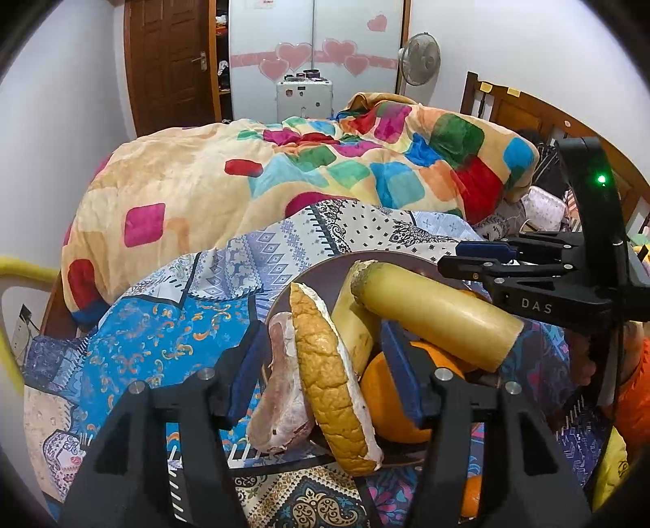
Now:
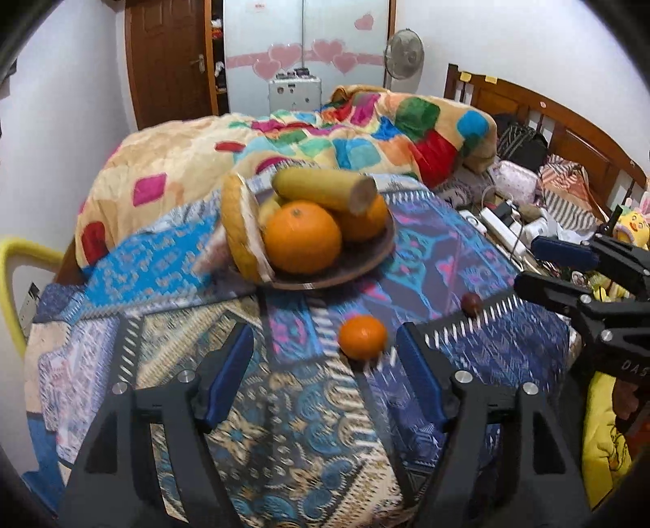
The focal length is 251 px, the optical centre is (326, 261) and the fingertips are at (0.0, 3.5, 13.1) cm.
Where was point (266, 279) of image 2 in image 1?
[377, 468]
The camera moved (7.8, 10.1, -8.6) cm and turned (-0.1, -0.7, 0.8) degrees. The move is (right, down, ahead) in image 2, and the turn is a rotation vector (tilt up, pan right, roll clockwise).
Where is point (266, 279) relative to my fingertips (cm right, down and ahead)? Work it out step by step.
In image 1: (377, 468)
Lens distortion: too large to triangulate
Depth by eye ≈ 18.9 cm
Right of the camera = (x - centre x) · depth / focal length = (266 - 326) · 18.9 / 251 = -4.5 cm
Down from the camera = (y - centre y) · depth / focal length = (279 - 261) · 18.9 / 251 = 1.4 cm
From the fingertips = (right, down, depth) - fingertips = (-4.5, 1.4, 18.9) - (0.0, 3.5, 13.1) = (-4.5, -2.1, 5.8) cm
Between the fingers? no
